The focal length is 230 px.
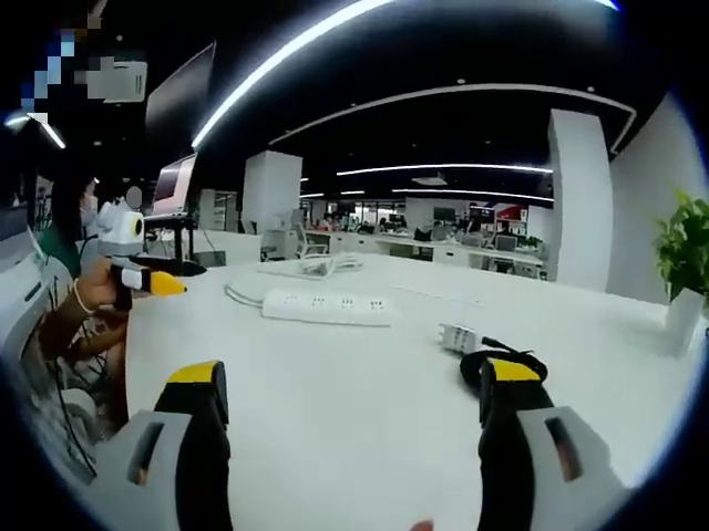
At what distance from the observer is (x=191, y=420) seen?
2.02 inches

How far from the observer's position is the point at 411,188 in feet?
17.680

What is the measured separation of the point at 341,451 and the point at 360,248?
3.018 metres

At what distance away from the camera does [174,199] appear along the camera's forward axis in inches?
27.84

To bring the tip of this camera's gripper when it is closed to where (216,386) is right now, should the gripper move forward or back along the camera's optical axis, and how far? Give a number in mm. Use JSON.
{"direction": "back", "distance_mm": 51}

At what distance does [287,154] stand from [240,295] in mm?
5154

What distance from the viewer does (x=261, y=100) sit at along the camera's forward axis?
2761 millimetres

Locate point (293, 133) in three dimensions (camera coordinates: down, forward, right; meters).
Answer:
(-2.490, 3.863, -1.156)

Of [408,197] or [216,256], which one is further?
[408,197]

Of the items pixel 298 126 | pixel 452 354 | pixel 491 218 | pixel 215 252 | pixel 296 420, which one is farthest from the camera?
pixel 491 218

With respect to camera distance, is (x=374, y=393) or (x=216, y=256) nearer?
(x=374, y=393)

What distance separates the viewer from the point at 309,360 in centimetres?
24.5

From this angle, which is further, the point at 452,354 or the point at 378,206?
the point at 378,206

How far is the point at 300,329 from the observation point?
32.2 centimetres

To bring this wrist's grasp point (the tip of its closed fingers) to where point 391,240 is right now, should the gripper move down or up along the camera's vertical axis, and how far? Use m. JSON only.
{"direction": "up", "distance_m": 0.357}

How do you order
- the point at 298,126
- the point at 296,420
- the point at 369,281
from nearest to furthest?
the point at 296,420, the point at 369,281, the point at 298,126

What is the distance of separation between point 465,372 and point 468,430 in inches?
2.80

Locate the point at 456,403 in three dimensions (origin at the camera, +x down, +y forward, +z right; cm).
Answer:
(12.9, 17.3, 9.5)

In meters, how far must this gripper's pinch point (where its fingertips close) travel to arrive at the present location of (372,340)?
0.181

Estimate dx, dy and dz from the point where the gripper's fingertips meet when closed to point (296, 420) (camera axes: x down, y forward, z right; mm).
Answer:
(70, 24, -57)

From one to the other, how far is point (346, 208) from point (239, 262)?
12.673ft

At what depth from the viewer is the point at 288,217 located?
4.280m

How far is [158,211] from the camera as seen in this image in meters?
0.730

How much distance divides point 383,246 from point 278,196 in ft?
9.172

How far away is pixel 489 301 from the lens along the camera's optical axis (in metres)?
0.483

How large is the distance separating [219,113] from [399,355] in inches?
154.06

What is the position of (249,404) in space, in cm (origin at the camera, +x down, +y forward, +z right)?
(12.0, 15.9, -8.9)
